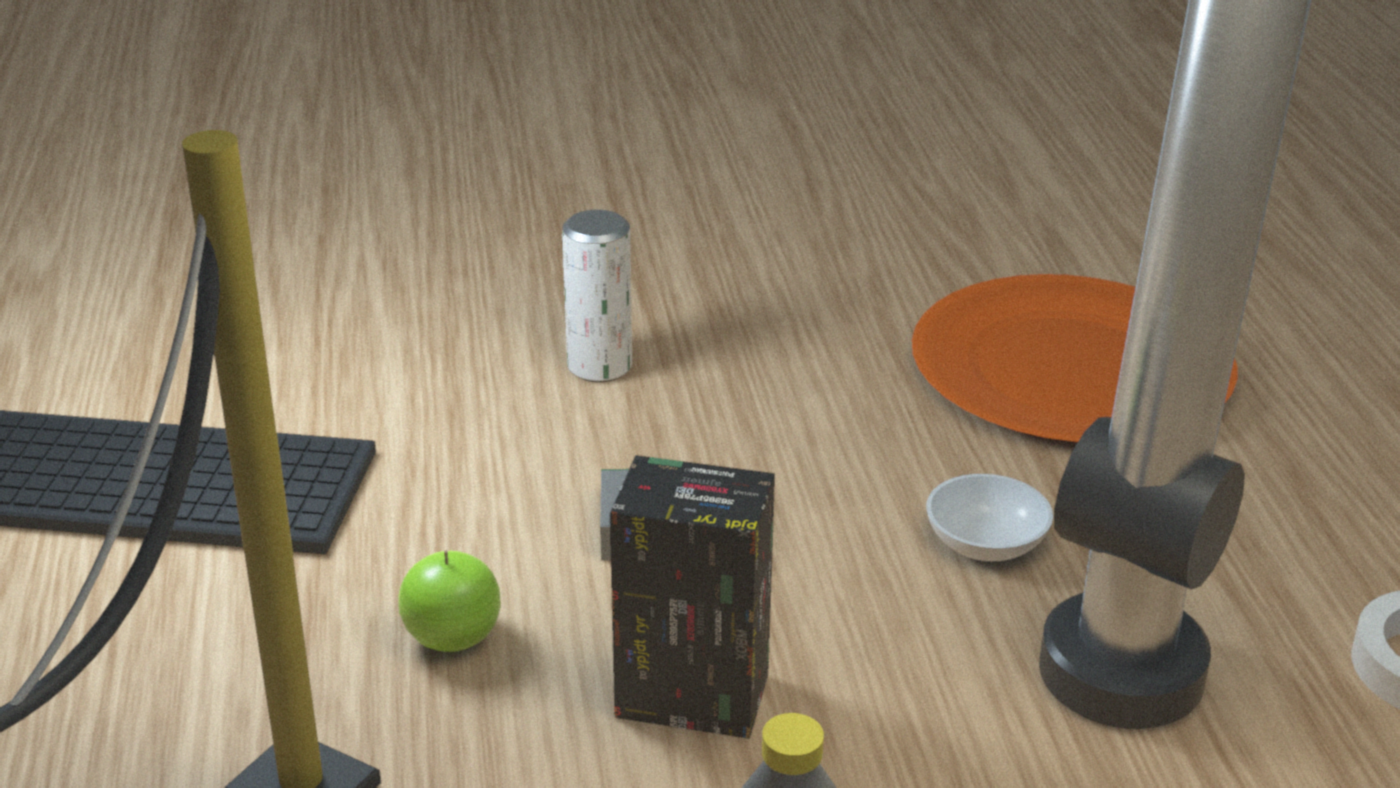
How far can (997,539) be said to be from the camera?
4.554 ft

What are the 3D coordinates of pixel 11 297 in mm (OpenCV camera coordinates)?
(-597, -84, 1679)

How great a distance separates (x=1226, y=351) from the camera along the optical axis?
111.6 cm

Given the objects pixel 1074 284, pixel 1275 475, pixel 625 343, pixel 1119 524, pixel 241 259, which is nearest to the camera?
pixel 241 259

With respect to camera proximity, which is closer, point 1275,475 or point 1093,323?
point 1275,475

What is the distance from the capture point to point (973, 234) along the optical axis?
1.79 m

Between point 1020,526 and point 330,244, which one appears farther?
point 330,244

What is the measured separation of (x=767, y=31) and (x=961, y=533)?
961mm

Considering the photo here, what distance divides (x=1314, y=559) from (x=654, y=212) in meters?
0.71

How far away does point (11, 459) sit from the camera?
144.2 centimetres

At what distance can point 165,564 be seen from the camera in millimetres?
1364

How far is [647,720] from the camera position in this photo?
122.7cm

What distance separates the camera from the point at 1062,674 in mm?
1231

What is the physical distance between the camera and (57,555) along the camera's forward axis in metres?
1.37

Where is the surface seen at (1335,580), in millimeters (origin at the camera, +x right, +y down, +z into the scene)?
(445, 131, 1357)

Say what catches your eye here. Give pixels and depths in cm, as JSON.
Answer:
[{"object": "plate", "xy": [1030, 350], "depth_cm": 160.8}, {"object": "bowl", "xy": [989, 516], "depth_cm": 141.0}]

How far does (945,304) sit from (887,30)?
25.57 inches

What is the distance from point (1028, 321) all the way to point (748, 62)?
607 millimetres
